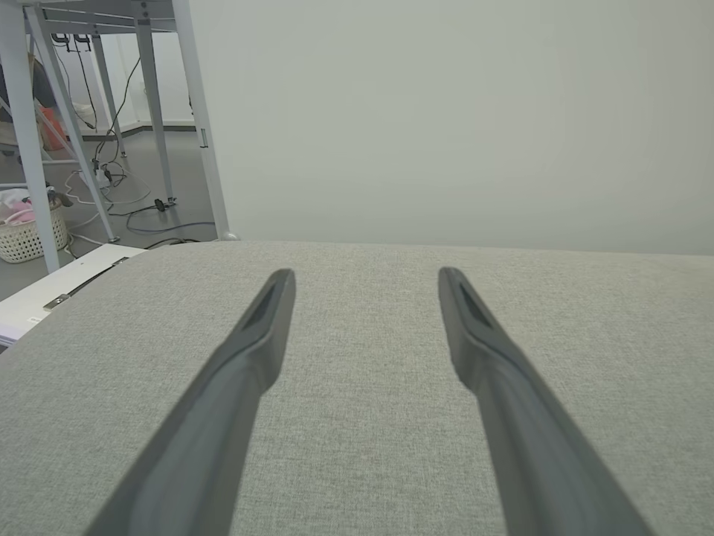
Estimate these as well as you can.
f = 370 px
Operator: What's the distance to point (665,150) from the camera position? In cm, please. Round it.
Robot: Close to 57cm.
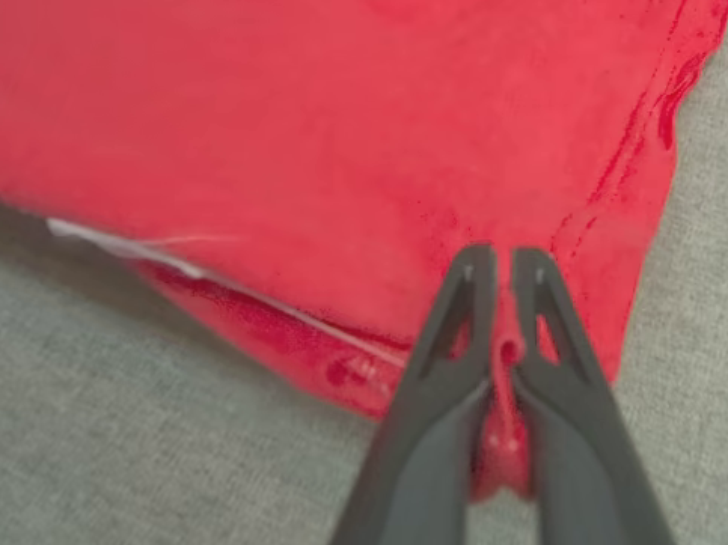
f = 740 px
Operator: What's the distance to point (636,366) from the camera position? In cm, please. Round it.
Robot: Close to 17cm.
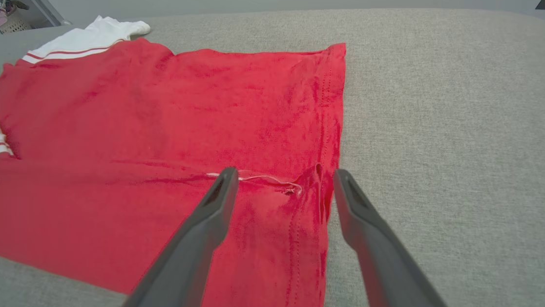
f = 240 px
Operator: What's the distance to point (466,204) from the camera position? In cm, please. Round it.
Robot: Close to 16cm.
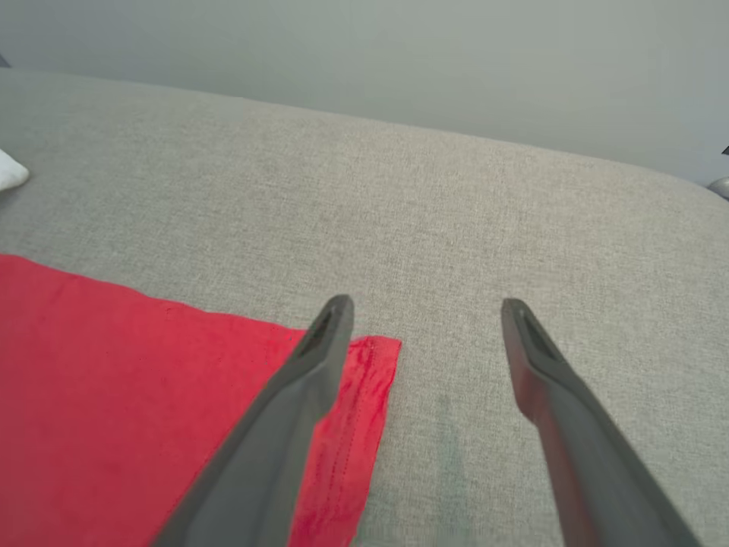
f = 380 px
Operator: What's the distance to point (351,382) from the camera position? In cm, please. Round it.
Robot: Close to 19cm.
